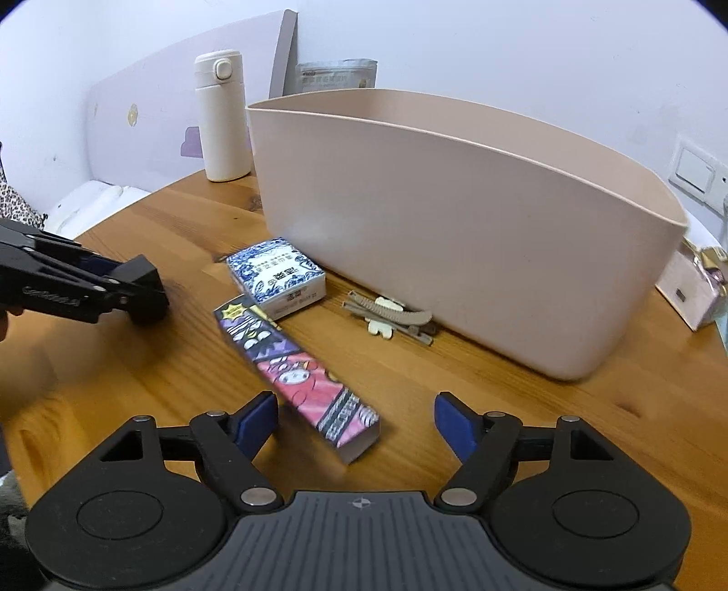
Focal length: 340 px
Which way in the image would the beige hair clips need to slide to cover the blue patterned pack, right or left?
A. right B. left

B

If the blue patterned pack is nudged a bit to the right in the camera view, does the horizontal gap between it and the beige hair clips shrink?
A. no B. yes

B

